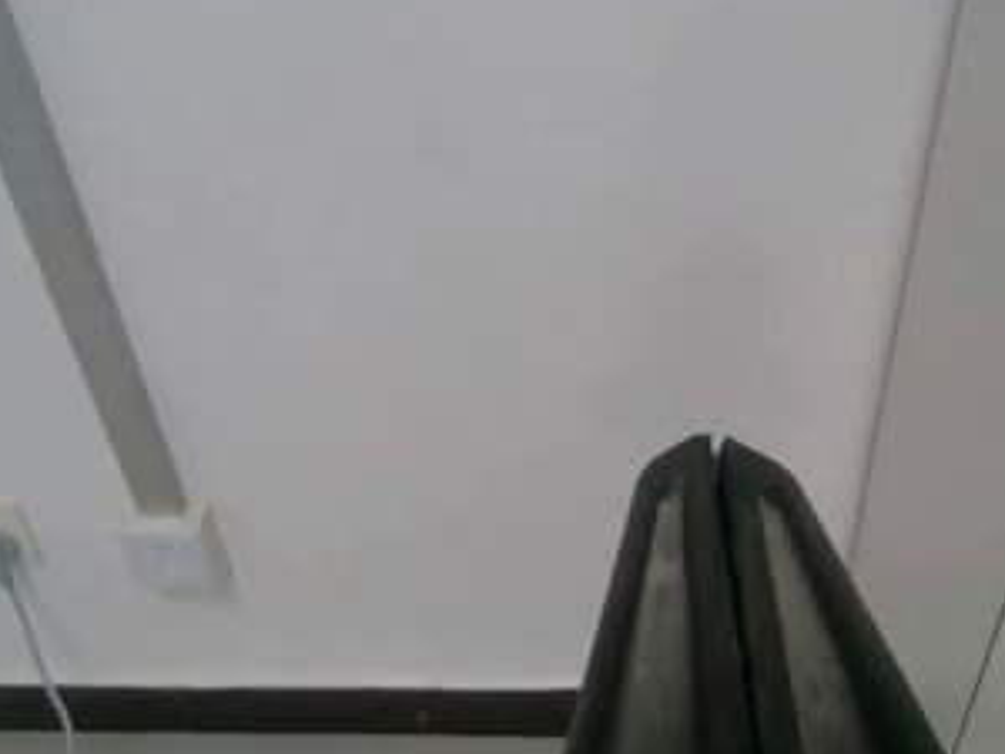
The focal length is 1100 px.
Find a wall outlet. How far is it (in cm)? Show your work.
Location: (172, 544)
Edges: (131, 568), (222, 545)
Span in pixels = √((222 − 131)² + (568 − 545)²) = 94 px
Real span ≈ 6.6 cm
Depth = focal length × real span / span in pixels = 1100 × 6.6 / 94 = 77.2 cm
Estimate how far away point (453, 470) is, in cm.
73.0
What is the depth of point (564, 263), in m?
0.631
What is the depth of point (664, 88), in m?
0.568
